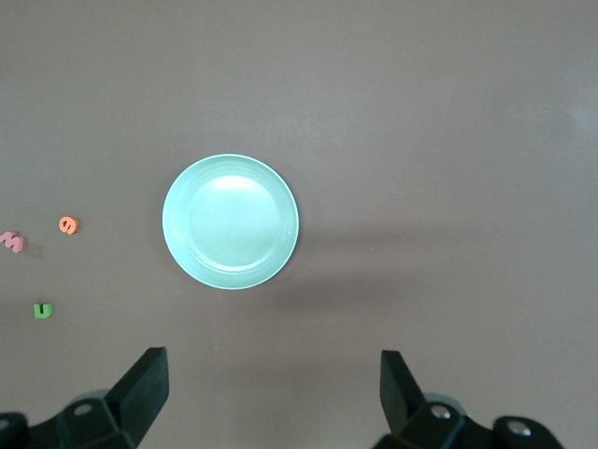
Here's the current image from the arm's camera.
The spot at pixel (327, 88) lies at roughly 521 mm from the camera.
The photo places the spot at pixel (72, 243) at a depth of 560 mm.
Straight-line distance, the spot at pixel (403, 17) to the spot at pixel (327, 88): 144 mm.
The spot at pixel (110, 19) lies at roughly 514 mm from the camera.
